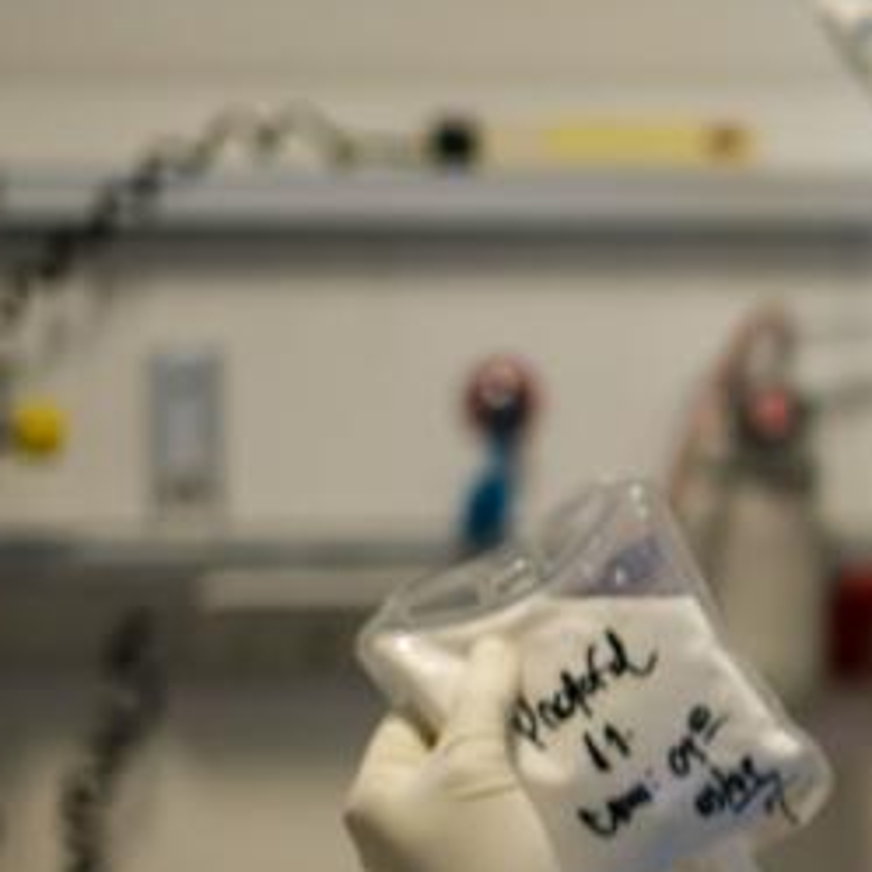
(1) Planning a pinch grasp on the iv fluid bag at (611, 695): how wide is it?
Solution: 0.15 m
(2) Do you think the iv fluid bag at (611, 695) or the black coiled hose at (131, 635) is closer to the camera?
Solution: the iv fluid bag
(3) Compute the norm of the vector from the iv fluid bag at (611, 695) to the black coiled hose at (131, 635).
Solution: 0.94 m
